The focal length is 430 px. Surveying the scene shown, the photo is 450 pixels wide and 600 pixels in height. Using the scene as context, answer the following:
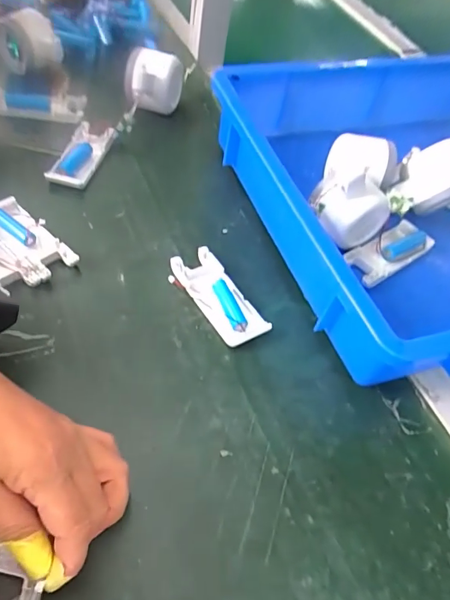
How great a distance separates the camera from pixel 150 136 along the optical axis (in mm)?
547

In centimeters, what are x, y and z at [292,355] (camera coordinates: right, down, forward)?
(5.6, 5.1, 36.9)

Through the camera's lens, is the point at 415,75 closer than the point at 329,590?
No

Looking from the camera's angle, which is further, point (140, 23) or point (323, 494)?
point (140, 23)

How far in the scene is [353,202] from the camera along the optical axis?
41.2cm

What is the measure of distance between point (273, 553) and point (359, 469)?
0.298ft

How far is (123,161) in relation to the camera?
1.674ft

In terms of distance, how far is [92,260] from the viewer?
1.310 ft

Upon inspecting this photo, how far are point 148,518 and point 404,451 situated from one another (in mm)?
198

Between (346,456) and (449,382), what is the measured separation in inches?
4.48

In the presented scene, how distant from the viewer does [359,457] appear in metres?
0.32

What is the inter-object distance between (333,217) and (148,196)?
19.4 cm

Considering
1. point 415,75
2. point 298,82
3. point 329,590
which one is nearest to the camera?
point 329,590

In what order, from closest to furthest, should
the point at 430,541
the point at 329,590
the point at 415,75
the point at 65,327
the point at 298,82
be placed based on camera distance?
the point at 329,590, the point at 430,541, the point at 65,327, the point at 298,82, the point at 415,75

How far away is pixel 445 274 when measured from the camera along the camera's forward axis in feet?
1.45

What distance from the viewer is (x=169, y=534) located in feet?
0.84

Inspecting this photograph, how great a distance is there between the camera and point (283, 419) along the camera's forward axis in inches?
12.89

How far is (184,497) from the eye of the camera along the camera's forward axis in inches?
10.79

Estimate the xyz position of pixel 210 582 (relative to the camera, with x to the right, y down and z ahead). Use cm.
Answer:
(-0.9, 17.5, 24.3)

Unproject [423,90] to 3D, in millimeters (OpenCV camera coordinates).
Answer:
(237, -244, 603)

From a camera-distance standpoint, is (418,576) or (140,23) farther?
(140,23)

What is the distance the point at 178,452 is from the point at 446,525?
193 mm
